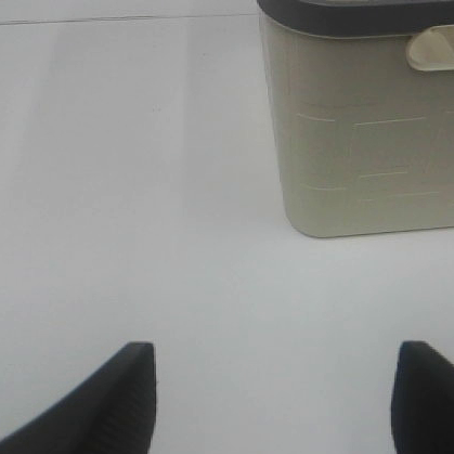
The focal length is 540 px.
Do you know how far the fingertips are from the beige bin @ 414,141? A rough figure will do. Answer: 11in
